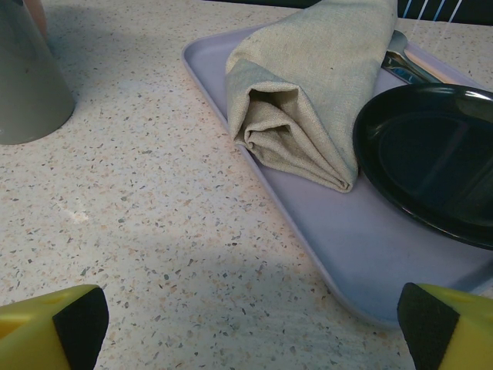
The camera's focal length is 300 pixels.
Compare the black plate near (431, 162) and the lilac tray near (370, 247): which one is farther from the gripper's fingertips? The black plate.
For alignment with the gripper, which side of the frame should the grey mug near (27, 77) be shifted toward? Right.
Is it at most 8 cm in a straight line from the gripper's fingertips to the folded beige napkin near (308, 101)? (Y/N) N.
quick one: in the image, would the lilac tray near (370, 247) go down or up to get to the grey mug near (27, 77)? Up.
